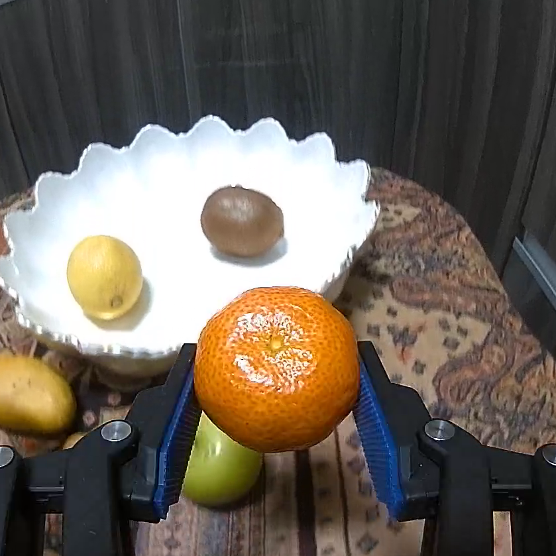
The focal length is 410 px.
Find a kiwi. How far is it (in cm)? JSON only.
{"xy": [242, 221], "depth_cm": 30.2}
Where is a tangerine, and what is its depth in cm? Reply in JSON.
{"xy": [277, 370], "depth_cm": 9.1}
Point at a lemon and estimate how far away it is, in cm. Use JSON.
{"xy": [104, 267], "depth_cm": 24.8}
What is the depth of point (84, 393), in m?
0.23
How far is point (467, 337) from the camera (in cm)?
25.1
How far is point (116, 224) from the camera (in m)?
0.36
